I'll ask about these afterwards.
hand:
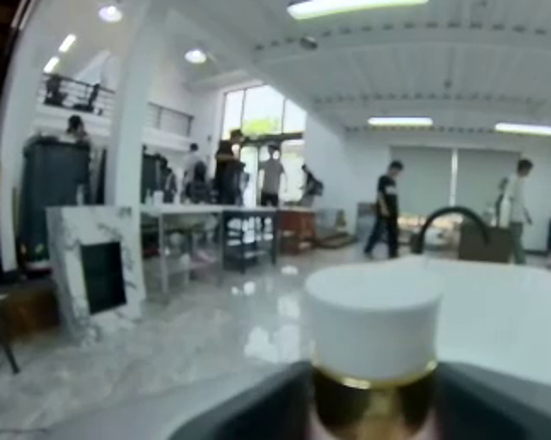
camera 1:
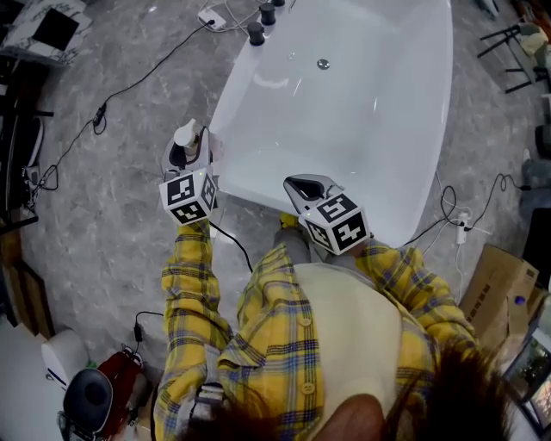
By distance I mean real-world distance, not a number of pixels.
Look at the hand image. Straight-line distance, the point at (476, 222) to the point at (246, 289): 2.25 meters.
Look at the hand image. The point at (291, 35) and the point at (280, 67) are 0.84 meters apart.
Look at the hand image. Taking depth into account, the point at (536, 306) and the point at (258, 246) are 3.37 meters apart.
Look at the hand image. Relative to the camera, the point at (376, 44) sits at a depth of 2.34 meters.
